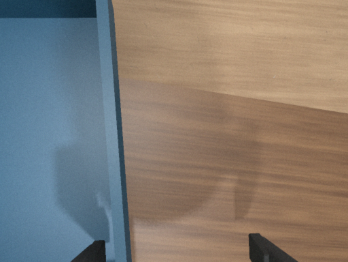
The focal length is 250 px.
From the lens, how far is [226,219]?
6.62 inches

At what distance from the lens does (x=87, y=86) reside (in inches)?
5.84

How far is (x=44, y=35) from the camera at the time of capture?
0.471ft

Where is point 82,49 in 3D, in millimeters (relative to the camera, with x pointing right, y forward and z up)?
(-54, 147, 47)

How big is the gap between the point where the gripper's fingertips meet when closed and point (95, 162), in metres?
0.068

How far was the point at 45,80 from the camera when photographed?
0.145m

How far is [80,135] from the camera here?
14.9cm

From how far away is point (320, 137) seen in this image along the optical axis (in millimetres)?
176

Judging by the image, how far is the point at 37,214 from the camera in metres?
0.147

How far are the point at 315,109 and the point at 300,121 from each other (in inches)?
0.54

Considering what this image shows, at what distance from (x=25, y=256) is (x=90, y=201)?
0.156 ft

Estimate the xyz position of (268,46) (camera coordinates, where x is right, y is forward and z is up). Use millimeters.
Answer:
(63, 168, 56)

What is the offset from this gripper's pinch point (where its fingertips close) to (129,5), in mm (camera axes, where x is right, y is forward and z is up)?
(-29, 15, 140)

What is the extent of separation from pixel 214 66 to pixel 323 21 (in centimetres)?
8.4

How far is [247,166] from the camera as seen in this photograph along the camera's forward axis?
16.9cm

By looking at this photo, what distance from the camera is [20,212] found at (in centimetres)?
14.6

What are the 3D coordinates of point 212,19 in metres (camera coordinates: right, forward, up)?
(0.025, 0.161, 0.071)

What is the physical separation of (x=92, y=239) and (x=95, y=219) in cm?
1.2

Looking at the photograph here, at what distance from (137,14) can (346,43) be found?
146mm

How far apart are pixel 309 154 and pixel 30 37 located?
191 mm
